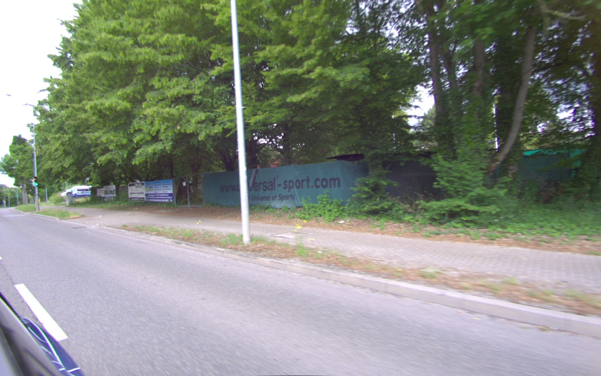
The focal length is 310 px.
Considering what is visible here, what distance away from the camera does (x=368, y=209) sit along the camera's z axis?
31.8 ft

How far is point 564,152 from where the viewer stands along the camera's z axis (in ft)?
44.4

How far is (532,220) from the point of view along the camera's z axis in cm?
778

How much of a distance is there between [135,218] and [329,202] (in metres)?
11.2

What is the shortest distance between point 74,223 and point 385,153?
648 inches

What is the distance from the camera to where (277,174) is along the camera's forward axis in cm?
1416

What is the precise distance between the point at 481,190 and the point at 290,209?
7.62 m

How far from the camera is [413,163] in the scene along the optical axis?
12.1 meters

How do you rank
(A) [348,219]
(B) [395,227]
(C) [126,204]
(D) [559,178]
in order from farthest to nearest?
1. (C) [126,204]
2. (D) [559,178]
3. (A) [348,219]
4. (B) [395,227]

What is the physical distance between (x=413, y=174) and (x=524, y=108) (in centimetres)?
433

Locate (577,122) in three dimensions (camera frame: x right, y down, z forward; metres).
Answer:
(11.17, -2.46, 12.36)

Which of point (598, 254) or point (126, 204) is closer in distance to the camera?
point (598, 254)

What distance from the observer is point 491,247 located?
21.1ft

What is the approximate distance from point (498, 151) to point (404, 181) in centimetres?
363

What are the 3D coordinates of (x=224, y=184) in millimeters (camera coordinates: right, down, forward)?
(-3933, -157, 17185)

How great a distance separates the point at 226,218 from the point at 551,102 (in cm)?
1241

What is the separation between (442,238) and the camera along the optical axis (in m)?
7.37

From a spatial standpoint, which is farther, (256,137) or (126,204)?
(126,204)

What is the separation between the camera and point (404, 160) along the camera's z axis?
1144cm

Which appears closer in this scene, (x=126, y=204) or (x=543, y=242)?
(x=543, y=242)

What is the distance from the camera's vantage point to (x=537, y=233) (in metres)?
6.96

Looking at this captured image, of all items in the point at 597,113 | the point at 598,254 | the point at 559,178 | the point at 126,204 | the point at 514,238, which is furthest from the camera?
the point at 126,204

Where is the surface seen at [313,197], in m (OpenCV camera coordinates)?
(0.72, 0.41, 12.60)
